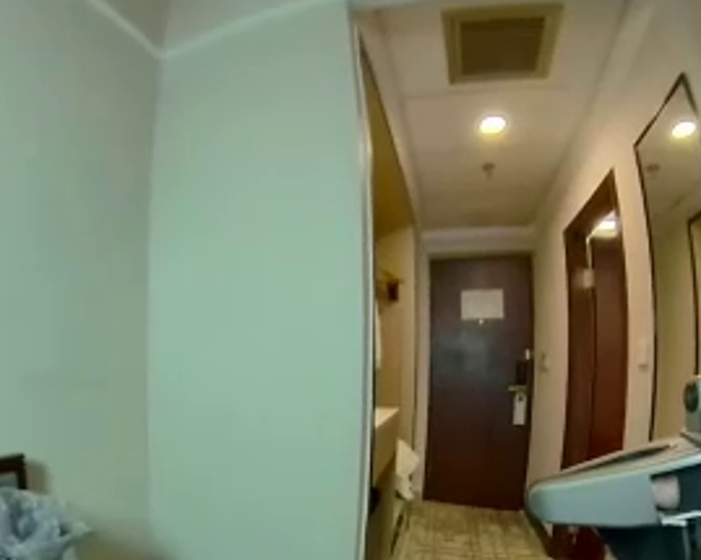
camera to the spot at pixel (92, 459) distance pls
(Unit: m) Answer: approximately 0.77 m
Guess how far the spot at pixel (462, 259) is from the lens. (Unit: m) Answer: approximately 3.32 m
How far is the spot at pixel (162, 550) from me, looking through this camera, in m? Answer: approximately 0.90 m
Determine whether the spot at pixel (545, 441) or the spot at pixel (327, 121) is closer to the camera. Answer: the spot at pixel (327, 121)
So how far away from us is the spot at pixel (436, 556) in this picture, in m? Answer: approximately 1.92 m
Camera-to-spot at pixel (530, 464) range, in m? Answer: approximately 2.75 m
